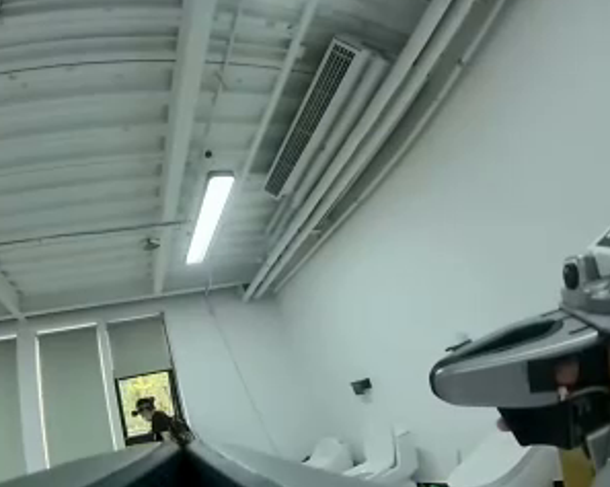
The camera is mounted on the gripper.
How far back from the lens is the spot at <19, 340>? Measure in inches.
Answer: I'd say 92.2 inches.
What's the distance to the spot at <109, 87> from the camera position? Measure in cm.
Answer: The camera is 141.6 centimeters from the spot at <109, 87>.
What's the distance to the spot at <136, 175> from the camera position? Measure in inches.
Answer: I'd say 80.2 inches.
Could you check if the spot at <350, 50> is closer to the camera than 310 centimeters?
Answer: Yes
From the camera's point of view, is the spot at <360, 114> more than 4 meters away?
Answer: No
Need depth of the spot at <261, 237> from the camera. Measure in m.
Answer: 3.541 meters from the camera.
